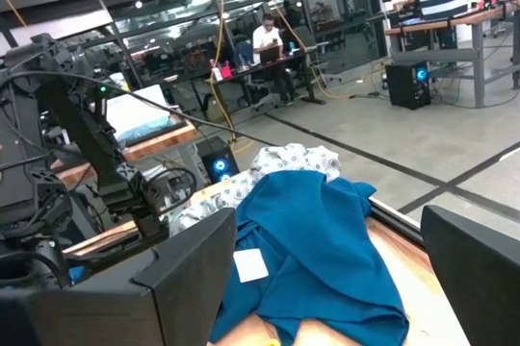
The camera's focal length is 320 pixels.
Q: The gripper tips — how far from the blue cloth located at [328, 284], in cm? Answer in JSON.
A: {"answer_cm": 34.8}
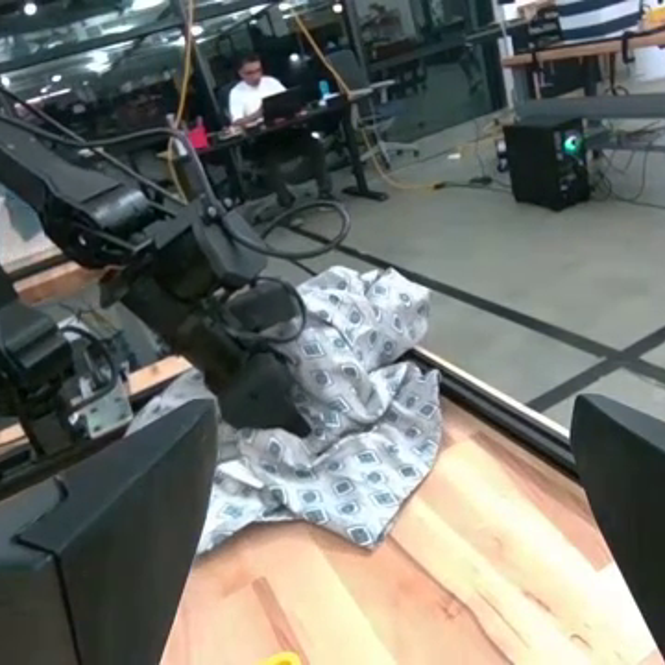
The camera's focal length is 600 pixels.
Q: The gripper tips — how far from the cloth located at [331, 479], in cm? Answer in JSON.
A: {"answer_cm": 42.6}
